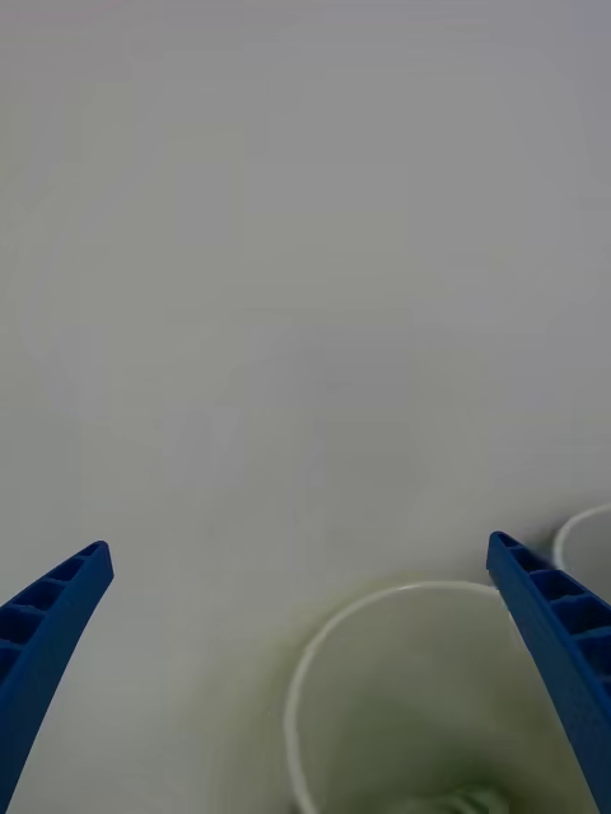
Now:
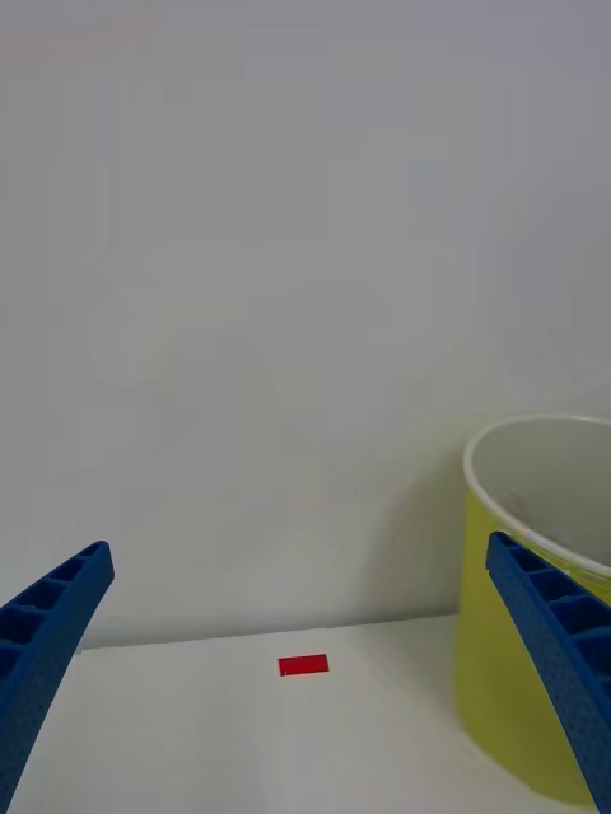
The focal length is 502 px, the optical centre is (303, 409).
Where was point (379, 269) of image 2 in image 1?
[122, 500]
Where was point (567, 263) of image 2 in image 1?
[363, 433]
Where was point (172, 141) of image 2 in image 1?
out of view
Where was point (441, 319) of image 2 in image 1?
[223, 533]
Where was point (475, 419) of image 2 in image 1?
[295, 618]
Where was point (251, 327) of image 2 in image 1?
out of view
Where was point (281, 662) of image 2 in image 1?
out of view
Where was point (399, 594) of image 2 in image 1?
out of view
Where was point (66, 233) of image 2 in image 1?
out of view
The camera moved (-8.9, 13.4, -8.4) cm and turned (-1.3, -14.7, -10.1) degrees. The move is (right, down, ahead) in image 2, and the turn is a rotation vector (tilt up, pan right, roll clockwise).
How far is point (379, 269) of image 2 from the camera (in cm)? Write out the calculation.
Match in image 1: (122, 500)
Lens distortion: small
Without the rotation = (122, 500) rotated by (1.3, 14.7, 10.1) degrees = (247, 463)
Disparity in y = 463 - 269 = 194 px
Pixels from centre = 463 - 409 = 54 px
Depth = (focal length * move down - pixels from centre * move ahead) / disparity = (502 * 13.4 - 54 * (-8.4)) / 194 = (6726.8 - (-453.6)) / 194 = 7180.4 / 194 = 37.0 cm
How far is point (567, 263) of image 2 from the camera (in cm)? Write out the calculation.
Match in image 1: (363, 433)
Lens distortion: small
Without the rotation = (363, 433) rotated by (1.3, 14.7, 10.1) degrees = (495, 445)
Disparity in y = 445 - 263 = 182 px
Pixels from centre = 445 - 409 = 36 px
Depth = (focal length * move down - pixels from centre * move ahead) / disparity = (502 * 13.4 - 36 * (-8.4)) / 182 = (6726.8 - (-302.4)) / 182 = 7029.2 / 182 = 38.6 cm
